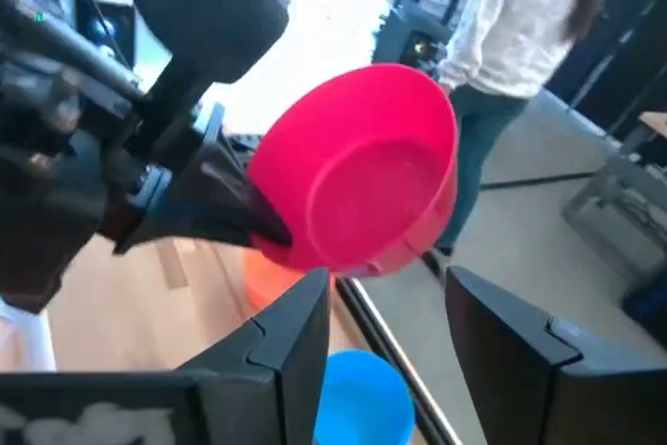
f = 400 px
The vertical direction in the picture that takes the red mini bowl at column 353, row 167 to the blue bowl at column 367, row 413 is down.
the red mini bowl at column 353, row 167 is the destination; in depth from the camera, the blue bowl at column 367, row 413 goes closer
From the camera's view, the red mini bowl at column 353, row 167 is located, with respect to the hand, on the left.
